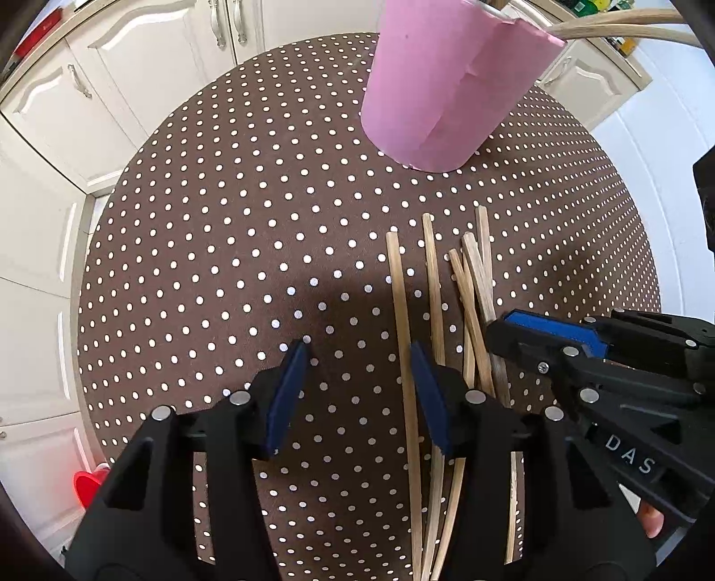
Query: What's the camera depth reading for the brown polka-dot table at column 250, row 233? [meters] No need to be exact.
Result: roughly 0.13 m
Query: Please identify which of the surface at column 452, row 161 and the tall pink cup at column 452, row 85 is nearest the camera.
Result: the tall pink cup at column 452, row 85
Query: what depth is the surface at column 535, row 400 at
[meters] No need to be exact.
Result: roughly 0.13 m
Query: Looking at this photo, what's the depth of the surface at column 455, row 195? [meters] No need to be exact.
Result: roughly 0.15 m
Query: which is deeper the surface at column 163, row 109 or the surface at column 200, row 310
Result: the surface at column 163, row 109
